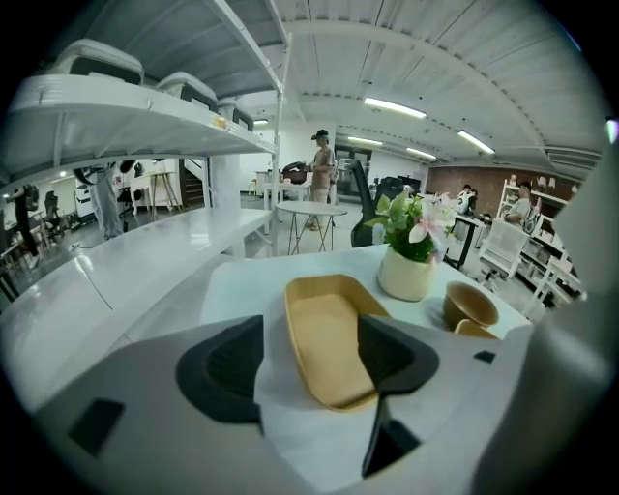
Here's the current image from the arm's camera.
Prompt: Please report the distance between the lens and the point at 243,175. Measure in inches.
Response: The depth is 159.5 inches.

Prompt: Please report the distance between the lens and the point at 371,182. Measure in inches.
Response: The depth is 205.2 inches.

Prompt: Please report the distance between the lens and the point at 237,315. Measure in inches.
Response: The depth is 7.1 inches.

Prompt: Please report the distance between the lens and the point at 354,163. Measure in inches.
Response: The depth is 27.4 inches.

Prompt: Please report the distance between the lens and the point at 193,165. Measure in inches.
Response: The depth is 121.7 inches.

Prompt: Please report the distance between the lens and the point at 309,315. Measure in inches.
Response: The depth is 7.6 inches.

